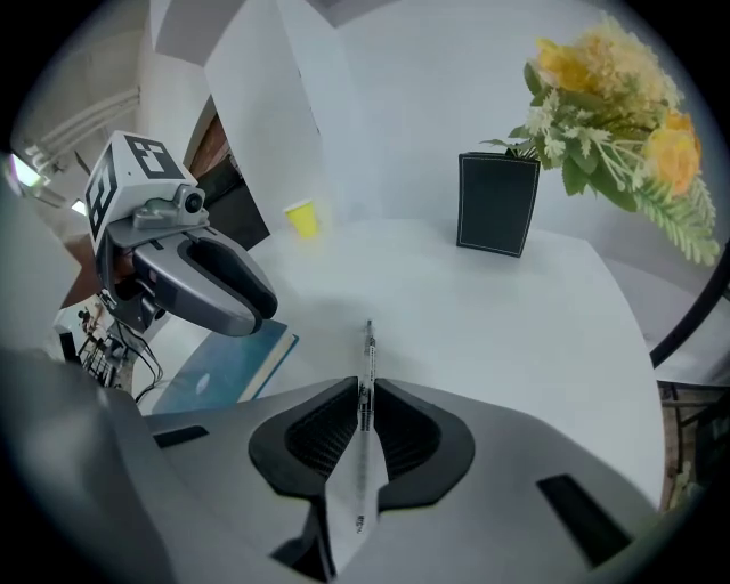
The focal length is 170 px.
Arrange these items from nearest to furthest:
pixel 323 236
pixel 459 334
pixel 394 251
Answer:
pixel 459 334 < pixel 394 251 < pixel 323 236

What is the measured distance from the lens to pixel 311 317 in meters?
0.185

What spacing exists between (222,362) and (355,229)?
321 millimetres

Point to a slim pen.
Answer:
(368,354)

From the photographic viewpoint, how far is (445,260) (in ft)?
0.670

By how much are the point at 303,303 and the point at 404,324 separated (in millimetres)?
125

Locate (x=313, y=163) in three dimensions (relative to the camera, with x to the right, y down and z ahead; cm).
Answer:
(-12.5, -30.6, 33.5)

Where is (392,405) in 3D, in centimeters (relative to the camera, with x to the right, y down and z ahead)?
(1.4, 6.0, 8.3)

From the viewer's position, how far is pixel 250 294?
0.130 m

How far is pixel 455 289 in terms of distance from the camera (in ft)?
0.548

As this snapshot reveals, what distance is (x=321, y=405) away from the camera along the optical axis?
73 mm

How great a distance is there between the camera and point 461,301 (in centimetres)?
15.3

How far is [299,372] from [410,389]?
9.9 centimetres

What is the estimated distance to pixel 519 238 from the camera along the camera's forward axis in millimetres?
158

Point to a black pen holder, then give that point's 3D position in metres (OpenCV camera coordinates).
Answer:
(497, 203), at (0.145, -0.101, 0.150)

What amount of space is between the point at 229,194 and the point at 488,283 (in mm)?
995

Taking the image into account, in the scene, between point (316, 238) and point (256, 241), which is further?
point (256, 241)

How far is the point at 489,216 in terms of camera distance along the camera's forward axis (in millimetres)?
165

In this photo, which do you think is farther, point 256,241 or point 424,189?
point 256,241
